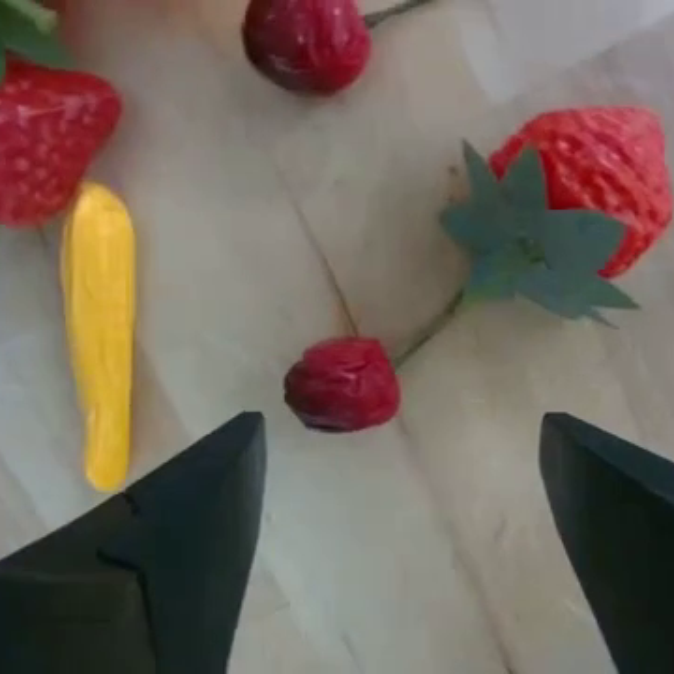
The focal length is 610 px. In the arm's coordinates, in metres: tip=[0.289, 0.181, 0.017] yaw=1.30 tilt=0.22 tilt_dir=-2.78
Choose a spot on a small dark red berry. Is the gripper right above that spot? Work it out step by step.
Small dark red berry: pixel (341, 382)
Spot straight below the gripper: (425, 399)
Offset right in the image ≈ -0.015 m
Offset up in the image ≈ 0.008 m
Image right, in the arm's axes = (cos(yaw), sin(yaw)) = (cos(1.30), sin(1.30)) = (0.267, 0.964)
Image up, in the arm's axes = (-sin(yaw), cos(yaw)) = (-0.964, 0.267)
Move = offset right × image right + offset up × image up = -0.015 × (0.267, 0.964) + 0.008 × (-0.964, 0.267) = (-0.012, -0.012) m
Target = tip + move = (0.289, 0.181) + (-0.012, -0.012) = (0.277, 0.169) m
Length of the move = √((-0.012)² + (-0.012)²) = 0.017 m
Lined up (within 0.02 m)? 0.017 < 0.02, so yes
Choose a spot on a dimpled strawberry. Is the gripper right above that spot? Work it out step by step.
Dimpled strawberry: pixel (573, 178)
Spot straight below the gripper: (425, 399)
Offset right in the image ≈ 0.023 m
Offset up in the image ≈ 0.045 m
Image right, in the arm's axes = (cos(yaw), sin(yaw)) = (cos(1.30), sin(1.30)) = (0.267, 0.964)
Image up, in the arm's axes = (-sin(yaw), cos(yaw)) = (-0.964, 0.267)
Move = offset right × image right + offset up × image up = 0.023 × (0.267, 0.964) + 0.045 × (-0.964, 0.267) = (-0.037, 0.034) m
Target = tip + move = (0.289, 0.181) + (-0.037, 0.034) = (0.252, 0.215) m
Length of the move = √((-0.037)² + 0.034²) = 0.050 m
Lined up (within 0.02 m)? 0.050 ≥ 0.02, so no
